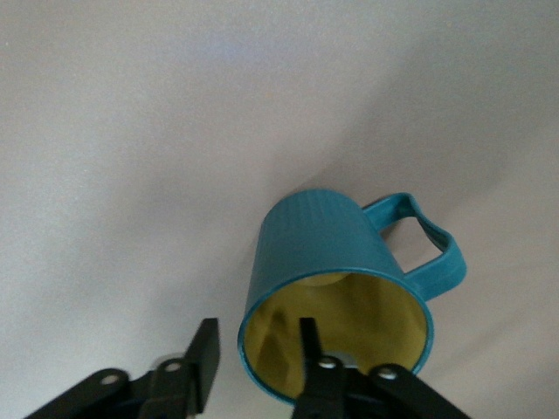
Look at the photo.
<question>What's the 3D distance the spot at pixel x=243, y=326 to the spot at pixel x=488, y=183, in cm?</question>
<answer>18.4 centimeters</answer>
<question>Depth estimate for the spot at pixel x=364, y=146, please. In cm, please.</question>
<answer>21.1 centimeters</answer>
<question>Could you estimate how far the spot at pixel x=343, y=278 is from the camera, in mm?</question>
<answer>225 millimeters</answer>
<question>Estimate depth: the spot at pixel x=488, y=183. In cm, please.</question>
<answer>22.0 centimeters</answer>
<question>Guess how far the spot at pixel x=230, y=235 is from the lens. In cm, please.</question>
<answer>23.1 centimeters</answer>
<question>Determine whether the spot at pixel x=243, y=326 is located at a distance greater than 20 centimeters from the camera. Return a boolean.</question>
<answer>false</answer>
